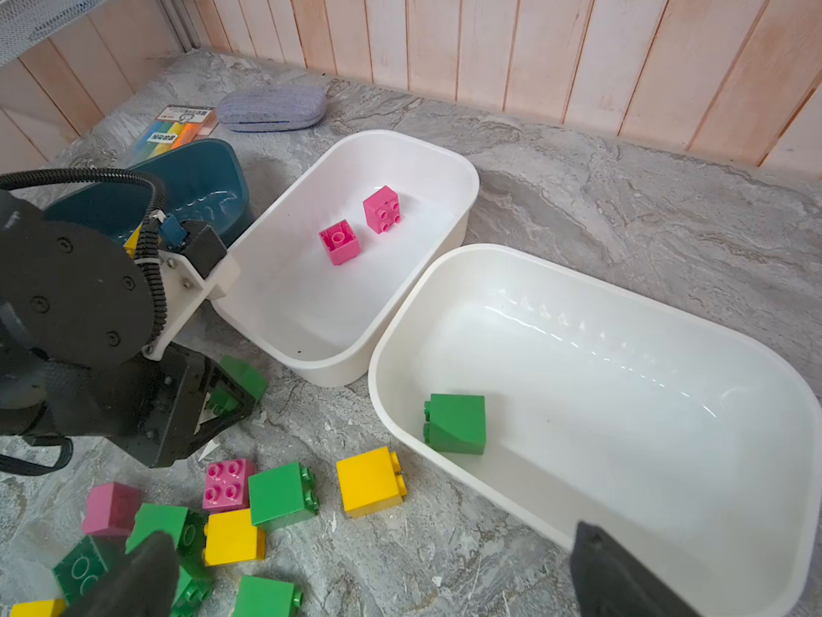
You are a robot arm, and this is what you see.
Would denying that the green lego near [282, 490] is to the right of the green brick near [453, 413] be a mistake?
no

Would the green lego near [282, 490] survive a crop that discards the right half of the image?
yes

